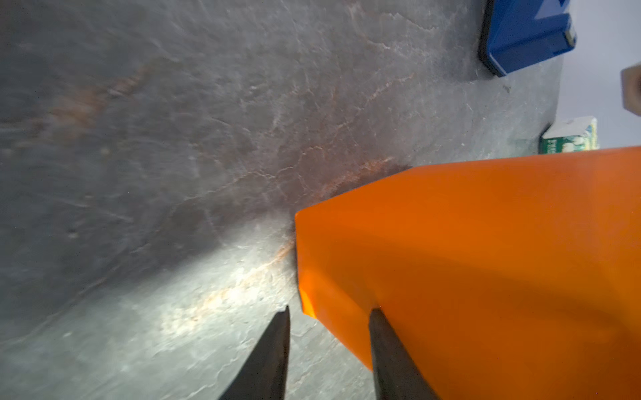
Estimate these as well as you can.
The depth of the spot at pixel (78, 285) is 9 cm.
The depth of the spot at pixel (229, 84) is 12 cm.
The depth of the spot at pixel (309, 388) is 17 cm.
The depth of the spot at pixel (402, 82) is 19 cm.
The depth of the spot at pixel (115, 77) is 9 cm.
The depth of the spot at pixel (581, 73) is 43 cm.
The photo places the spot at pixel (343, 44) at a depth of 15 cm.
